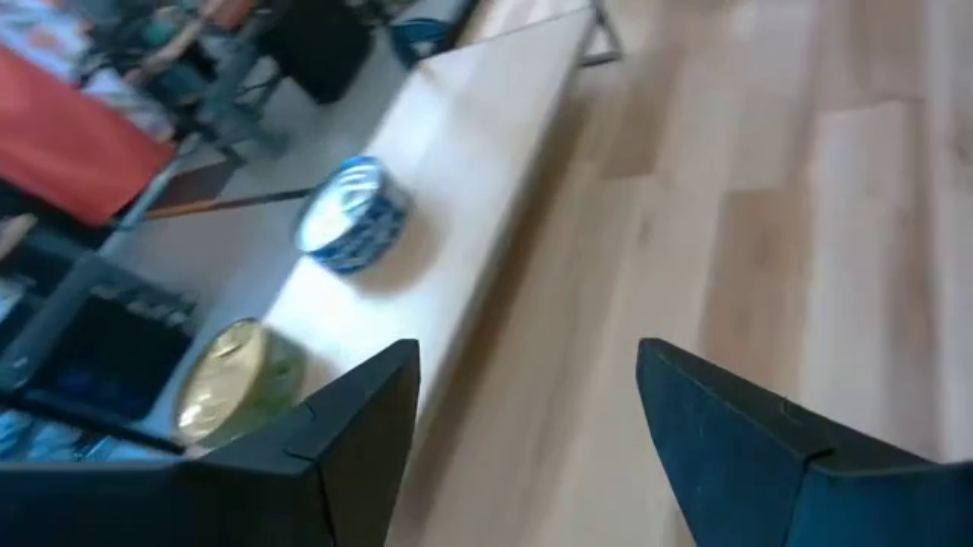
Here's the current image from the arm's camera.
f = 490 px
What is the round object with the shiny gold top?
It's a tin can with a pull-tab lid.
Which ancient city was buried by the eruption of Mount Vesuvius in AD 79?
Pompeii was buried by that eruption, along with nearby Herculaneum.
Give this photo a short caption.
Two small cans stand on a pale shelf above a wood-patterned surface, seen between a gripper's dark fingers.
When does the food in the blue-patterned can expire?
I can't tell from the photo, as no expiry date can be read on it.
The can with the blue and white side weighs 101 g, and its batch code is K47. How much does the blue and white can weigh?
101 g
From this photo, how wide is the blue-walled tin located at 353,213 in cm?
7.8 cm.
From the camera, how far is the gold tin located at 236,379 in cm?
30.4 cm.
